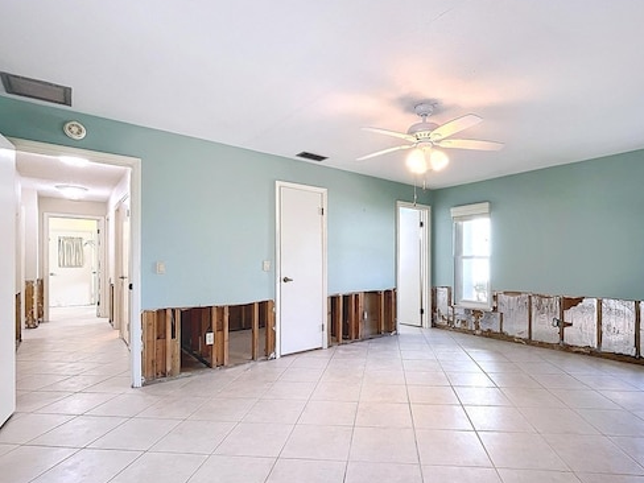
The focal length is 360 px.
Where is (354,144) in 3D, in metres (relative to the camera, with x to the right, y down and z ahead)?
(0.37, -1.04, 3.96)

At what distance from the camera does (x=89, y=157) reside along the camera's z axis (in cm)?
344

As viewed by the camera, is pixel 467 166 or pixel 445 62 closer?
pixel 445 62

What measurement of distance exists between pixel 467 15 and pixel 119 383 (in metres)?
4.10

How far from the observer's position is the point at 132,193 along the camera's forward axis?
3.63m

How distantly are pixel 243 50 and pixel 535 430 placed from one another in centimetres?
312

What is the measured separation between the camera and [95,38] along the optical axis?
7.47 feet

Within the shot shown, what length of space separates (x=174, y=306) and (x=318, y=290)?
1738mm

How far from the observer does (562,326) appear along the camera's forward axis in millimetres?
4452

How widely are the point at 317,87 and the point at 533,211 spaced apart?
3775 mm

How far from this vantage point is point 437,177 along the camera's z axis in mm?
5409

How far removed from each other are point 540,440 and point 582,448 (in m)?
0.24

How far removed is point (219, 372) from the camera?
3934 mm

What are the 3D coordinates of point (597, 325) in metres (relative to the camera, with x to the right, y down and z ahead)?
(3.42, 1.04, 4.14)

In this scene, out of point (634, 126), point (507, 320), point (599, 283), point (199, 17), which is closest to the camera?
point (199, 17)

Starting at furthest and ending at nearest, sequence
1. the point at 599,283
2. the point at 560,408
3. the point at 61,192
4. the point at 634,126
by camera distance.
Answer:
the point at 61,192
the point at 599,283
the point at 634,126
the point at 560,408

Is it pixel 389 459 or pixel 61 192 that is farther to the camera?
pixel 61 192

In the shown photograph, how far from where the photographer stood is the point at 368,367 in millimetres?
3941

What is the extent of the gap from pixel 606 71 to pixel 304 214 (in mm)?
3286

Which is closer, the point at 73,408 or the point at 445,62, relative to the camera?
the point at 445,62

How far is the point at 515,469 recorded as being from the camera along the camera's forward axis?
1.90 metres

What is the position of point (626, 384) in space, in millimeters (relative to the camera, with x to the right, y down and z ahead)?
(2913, 1372, 3140)

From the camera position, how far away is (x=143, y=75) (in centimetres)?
269
